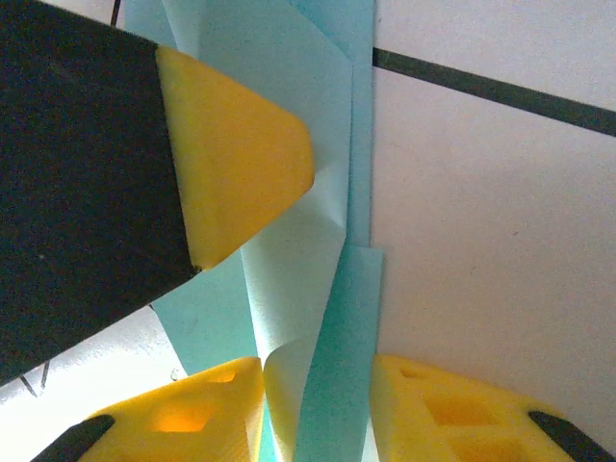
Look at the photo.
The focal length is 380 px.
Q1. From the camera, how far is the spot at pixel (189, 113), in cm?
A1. 6 cm

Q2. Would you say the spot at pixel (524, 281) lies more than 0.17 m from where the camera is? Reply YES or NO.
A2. NO

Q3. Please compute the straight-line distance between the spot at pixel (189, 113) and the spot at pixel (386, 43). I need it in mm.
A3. 54 mm

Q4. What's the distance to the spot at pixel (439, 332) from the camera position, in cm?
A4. 8 cm

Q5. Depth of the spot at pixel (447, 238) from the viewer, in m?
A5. 0.08 m

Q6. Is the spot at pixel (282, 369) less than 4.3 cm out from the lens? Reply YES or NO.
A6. NO

